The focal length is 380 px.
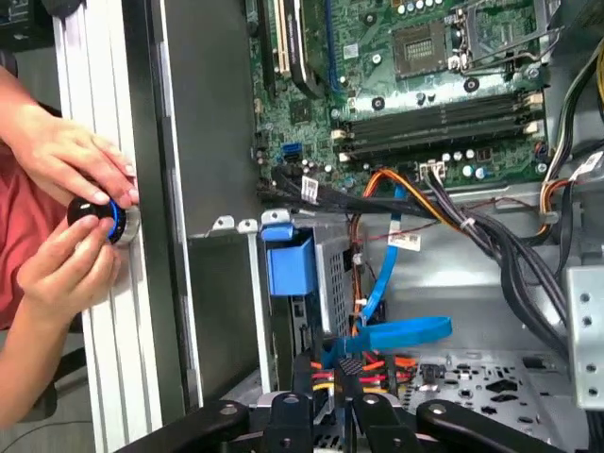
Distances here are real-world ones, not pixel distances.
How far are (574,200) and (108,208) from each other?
1.389ft

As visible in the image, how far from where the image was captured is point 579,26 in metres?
0.259

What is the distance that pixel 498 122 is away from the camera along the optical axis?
0.935 feet

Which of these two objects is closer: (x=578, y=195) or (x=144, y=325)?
(x=578, y=195)

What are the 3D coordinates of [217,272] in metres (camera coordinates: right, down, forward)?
(-0.063, 0.032, 0.287)

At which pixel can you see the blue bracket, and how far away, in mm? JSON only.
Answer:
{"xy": [290, 264], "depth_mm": 208}

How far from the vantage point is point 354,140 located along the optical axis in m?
0.325

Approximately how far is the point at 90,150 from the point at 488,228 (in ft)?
1.289

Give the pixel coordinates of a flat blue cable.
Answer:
[401,330]

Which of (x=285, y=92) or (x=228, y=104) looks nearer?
(x=228, y=104)

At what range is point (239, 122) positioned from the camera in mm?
330

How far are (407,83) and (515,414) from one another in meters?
0.257

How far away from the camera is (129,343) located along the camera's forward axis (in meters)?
0.458

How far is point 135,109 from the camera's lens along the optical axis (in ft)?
0.725

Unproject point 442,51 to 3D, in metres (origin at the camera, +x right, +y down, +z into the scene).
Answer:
(0.117, -0.148, 0.306)

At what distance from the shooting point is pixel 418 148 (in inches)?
12.11

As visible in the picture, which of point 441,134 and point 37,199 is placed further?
point 37,199

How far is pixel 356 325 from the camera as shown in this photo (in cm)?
26.5

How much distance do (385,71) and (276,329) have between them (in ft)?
0.784
